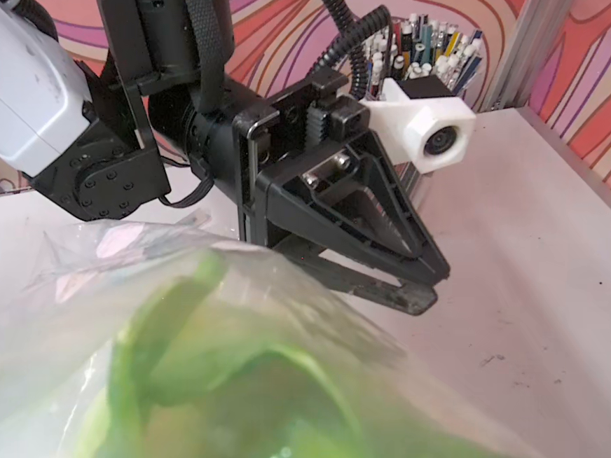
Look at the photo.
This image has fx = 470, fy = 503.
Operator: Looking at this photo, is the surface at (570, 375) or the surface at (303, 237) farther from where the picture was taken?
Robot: the surface at (570, 375)
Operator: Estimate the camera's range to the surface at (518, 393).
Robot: approx. 42.9 centimeters
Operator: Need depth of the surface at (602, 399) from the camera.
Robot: approx. 43.5 centimeters
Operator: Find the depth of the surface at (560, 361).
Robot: approx. 45.4 centimeters
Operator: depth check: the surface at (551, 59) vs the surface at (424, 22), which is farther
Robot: the surface at (551, 59)
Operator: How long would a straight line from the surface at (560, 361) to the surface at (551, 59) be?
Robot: approx. 38.9 centimeters
